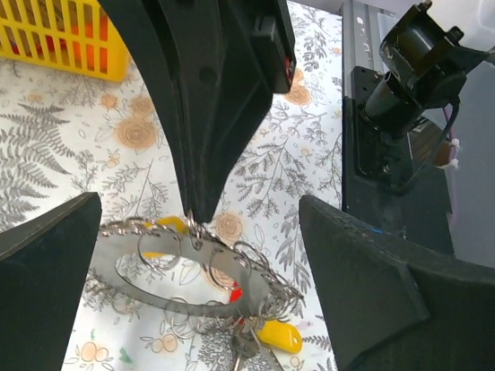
<question>I'm aiming for the yellow key at (x=282, y=335): left or right from here?</question>
<answer>Confirmed: right.</answer>
<question>distance camera the yellow key at (x=282, y=335)
In cm, please.</question>
<answer>It's 27.6 centimetres away.</answer>
